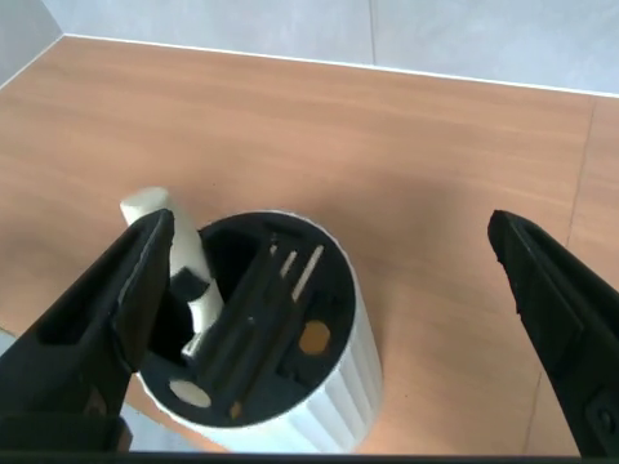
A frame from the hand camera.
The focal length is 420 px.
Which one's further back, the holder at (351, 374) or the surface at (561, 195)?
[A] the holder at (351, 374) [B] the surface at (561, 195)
[B] the surface at (561, 195)
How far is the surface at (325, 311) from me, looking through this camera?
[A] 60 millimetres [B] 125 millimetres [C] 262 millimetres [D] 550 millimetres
[C] 262 millimetres
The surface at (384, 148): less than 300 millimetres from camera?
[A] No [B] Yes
[A] No
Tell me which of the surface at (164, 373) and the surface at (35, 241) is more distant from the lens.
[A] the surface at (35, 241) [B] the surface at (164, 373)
[A] the surface at (35, 241)
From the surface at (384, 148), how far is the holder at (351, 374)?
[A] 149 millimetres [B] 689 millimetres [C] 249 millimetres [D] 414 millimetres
[D] 414 millimetres
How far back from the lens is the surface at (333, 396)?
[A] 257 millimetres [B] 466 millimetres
[A] 257 millimetres
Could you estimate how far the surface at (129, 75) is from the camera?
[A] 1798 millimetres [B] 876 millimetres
[B] 876 millimetres
